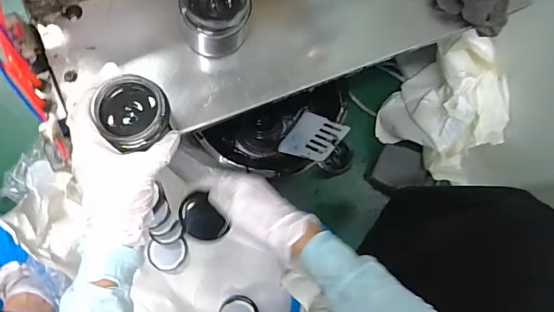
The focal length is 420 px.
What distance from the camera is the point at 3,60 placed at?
351 millimetres

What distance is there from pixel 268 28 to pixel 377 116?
282 millimetres

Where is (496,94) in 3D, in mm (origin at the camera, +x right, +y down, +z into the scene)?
(322, -90, 665)

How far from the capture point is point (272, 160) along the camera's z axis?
714mm

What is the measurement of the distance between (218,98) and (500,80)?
1.377 feet

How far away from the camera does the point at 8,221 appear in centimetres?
49.2

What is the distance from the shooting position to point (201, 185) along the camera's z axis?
48.3cm

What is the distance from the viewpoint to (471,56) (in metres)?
0.639

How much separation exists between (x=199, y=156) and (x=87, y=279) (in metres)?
0.360

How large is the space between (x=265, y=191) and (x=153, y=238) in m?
0.310

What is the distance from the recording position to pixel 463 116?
0.650 meters

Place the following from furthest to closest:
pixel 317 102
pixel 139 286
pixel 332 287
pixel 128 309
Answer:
pixel 317 102, pixel 139 286, pixel 332 287, pixel 128 309

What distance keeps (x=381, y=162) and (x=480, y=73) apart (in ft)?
0.691

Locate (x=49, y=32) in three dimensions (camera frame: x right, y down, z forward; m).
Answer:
(-0.236, -0.128, 0.413)

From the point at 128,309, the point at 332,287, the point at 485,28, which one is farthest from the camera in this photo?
the point at 485,28

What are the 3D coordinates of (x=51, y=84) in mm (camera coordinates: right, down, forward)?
(-230, -73, 405)

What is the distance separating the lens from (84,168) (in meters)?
0.329

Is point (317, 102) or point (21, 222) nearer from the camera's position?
point (21, 222)

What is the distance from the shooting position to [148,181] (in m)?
0.336

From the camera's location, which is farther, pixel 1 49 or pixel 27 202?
pixel 27 202

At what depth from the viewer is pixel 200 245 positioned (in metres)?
0.679

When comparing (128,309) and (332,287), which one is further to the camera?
(332,287)

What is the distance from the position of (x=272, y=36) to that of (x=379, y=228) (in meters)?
0.306
